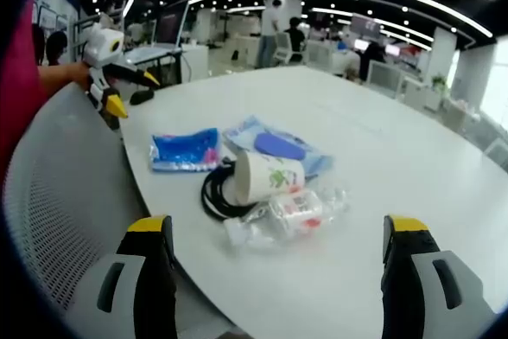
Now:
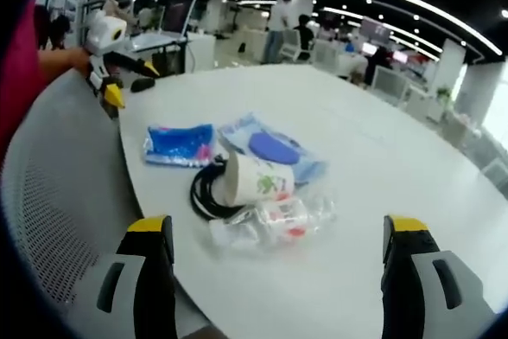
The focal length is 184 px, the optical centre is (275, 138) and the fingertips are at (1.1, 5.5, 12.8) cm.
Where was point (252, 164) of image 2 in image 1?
[262, 160]
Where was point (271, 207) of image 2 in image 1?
[285, 200]
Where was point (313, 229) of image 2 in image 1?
[328, 219]
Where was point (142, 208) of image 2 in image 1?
[151, 213]
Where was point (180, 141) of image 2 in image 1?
[186, 147]
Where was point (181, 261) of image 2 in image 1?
[197, 263]
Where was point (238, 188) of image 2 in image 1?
[251, 185]
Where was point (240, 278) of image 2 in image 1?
[259, 275]
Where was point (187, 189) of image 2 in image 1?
[197, 192]
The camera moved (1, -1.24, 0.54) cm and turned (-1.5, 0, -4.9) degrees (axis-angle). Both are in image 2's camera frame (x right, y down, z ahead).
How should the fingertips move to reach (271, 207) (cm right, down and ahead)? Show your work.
In image 1: (285, 200)
Lens distortion: small
Without the rotation = (285, 200) rotated by (1.5, 0, 4.9) degrees = (280, 195)
Shift in y = 195 - 207 = -12 px
Pixels from centre = 195 - 138 = 57 px
Depth = (focal length · move down - pixels from centre · move ahead) / shift = (184 · (-1.24) - 57 · 0.54) / (-12) = (-228.16 - 30.78) / (-12) = -258.94 / (-12) = 21.6 cm
Right of the camera ≈ -0.5 cm
Down from the camera ≈ 8.5 cm
From the fingertips = (right, down, depth) - fingertips = (-0.5, 8.5, 21.6) - (1.1, 5.5, 12.8) = (-1.6, 3.0, 8.8) cm
Between the fingers? no
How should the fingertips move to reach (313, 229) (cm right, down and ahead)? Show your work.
In image 1: (328, 219)
Lens distortion: too large to triangulate
Estimated depth ≈ 22.4 cm
Right of the camera ≈ 5.1 cm
Down from the camera ≈ 12.3 cm
From the fingertips = (right, down, depth) - fingertips = (5.1, 12.3, 22.4) - (1.1, 5.5, 12.8) = (4.0, 6.8, 9.6) cm
Between the fingers? no
